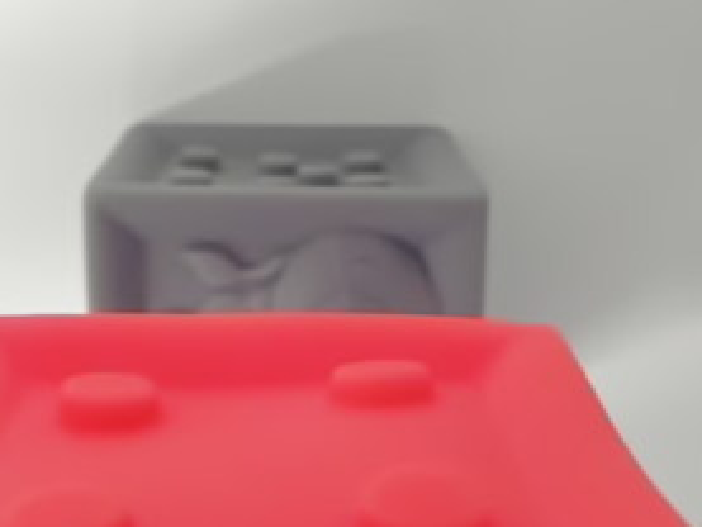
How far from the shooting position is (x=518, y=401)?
100 mm

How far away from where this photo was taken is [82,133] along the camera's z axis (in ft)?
0.71

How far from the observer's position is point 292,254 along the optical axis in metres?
0.17

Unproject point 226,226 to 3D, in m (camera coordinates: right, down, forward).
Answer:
(-0.017, -0.005, 0.171)

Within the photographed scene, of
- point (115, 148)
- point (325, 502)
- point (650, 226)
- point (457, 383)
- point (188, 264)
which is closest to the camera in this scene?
point (325, 502)

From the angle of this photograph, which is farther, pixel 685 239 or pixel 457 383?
pixel 685 239

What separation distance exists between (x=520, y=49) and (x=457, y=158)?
0.03 metres

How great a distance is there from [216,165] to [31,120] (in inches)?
1.46

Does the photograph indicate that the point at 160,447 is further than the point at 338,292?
No

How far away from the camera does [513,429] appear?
95mm

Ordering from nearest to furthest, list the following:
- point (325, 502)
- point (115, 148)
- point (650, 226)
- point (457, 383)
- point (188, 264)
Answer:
point (325, 502), point (457, 383), point (188, 264), point (115, 148), point (650, 226)

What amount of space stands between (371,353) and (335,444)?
0.02m

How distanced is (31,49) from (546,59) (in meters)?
0.09

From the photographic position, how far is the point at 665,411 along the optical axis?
23.4cm

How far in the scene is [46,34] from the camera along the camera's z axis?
0.698ft

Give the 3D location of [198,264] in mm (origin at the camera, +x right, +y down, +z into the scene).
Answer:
(-21, 0, 172)

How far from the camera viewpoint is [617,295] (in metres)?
0.23

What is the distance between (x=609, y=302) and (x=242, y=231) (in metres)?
0.08

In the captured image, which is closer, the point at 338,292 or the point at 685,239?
the point at 338,292

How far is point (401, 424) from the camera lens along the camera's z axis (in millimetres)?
95

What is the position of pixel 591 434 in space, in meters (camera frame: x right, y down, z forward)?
(0.017, 0.012, 0.094)

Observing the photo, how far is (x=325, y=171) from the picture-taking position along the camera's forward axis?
0.19m

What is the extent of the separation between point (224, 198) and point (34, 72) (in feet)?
0.20
